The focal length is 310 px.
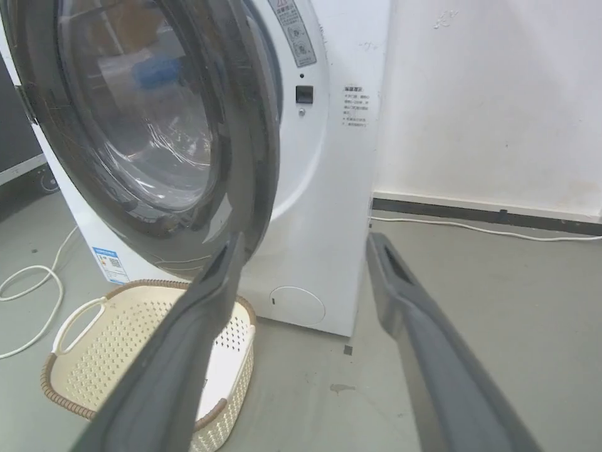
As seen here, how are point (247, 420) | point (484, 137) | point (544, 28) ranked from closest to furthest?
point (247, 420) < point (544, 28) < point (484, 137)

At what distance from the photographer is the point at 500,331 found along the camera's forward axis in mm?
660

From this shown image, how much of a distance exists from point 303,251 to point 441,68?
24.91 inches

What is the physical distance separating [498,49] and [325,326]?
774 mm

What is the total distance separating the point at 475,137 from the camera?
0.85 metres

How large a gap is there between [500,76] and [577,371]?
0.69 metres

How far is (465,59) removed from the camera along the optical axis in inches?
29.82

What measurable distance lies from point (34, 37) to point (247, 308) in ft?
1.70

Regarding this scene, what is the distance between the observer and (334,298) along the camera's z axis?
56.8cm

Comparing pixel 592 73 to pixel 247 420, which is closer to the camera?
pixel 247 420

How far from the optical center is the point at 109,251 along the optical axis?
680 mm

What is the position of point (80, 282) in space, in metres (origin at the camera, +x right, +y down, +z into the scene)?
(-0.598, 0.154, 0.803)

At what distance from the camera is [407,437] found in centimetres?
49.9

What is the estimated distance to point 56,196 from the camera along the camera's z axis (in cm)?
121.7

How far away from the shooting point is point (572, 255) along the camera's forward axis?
2.771ft

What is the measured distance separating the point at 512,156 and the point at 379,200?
392 mm

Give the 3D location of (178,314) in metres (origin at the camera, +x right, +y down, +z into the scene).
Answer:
(-0.032, 0.023, 0.079)

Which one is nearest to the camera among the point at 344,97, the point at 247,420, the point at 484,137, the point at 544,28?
the point at 344,97

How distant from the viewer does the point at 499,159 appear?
86.6 centimetres

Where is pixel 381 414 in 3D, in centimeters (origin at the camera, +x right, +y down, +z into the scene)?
(14.1, 33.0, 53.2)

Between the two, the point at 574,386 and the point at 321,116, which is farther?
the point at 574,386

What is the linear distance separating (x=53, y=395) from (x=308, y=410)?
0.39m
